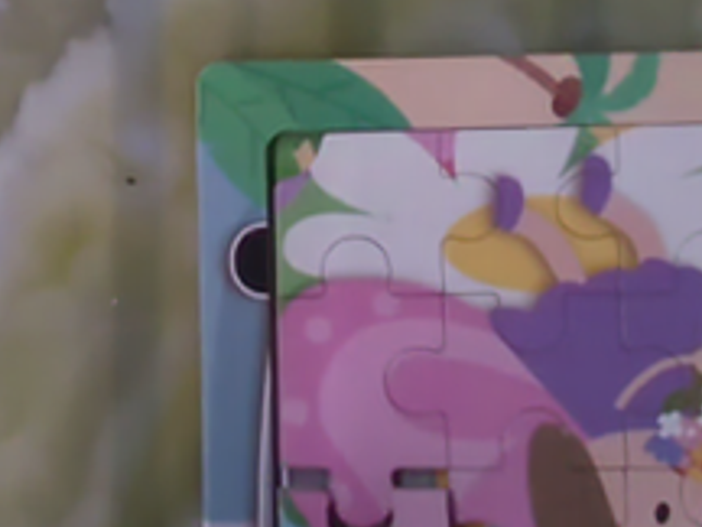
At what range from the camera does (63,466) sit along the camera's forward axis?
0.27 m

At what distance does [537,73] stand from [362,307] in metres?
0.05

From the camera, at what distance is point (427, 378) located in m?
0.27

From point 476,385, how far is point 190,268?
5.5cm

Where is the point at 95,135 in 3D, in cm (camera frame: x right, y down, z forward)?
(-4.6, -2.3, 26.4)

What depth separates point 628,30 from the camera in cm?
27.3

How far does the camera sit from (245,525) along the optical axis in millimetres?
265

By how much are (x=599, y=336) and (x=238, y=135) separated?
73 mm

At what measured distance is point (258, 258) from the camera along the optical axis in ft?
0.86

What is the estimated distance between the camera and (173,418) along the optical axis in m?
0.27

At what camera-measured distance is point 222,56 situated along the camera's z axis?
26.6 cm

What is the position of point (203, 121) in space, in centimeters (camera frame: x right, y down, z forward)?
(-2.6, -2.5, 26.2)

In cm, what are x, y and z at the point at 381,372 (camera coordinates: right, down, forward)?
(0.5, 1.9, 26.5)

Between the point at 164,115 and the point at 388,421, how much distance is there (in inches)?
2.68

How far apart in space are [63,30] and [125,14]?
1.2cm

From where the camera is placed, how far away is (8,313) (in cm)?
26.3

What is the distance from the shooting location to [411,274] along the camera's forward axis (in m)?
0.27

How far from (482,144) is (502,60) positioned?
15mm
